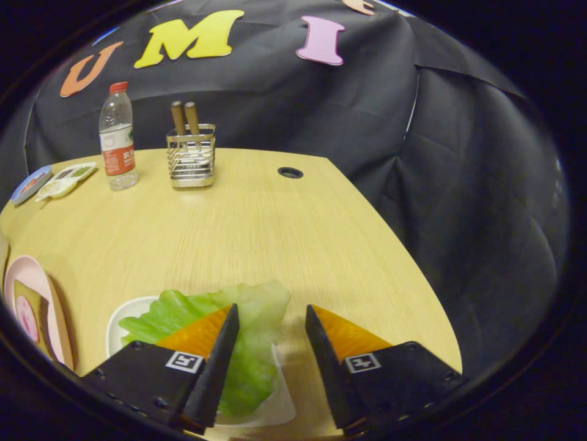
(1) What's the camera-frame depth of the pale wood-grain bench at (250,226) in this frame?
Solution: About 271 mm.
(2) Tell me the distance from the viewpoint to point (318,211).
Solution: About 342 mm.
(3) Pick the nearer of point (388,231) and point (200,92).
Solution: Point (388,231).
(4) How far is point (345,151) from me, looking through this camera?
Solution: About 711 mm.
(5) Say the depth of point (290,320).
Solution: About 166 mm.
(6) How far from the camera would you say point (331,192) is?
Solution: About 415 mm.
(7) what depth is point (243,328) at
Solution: About 133 mm.
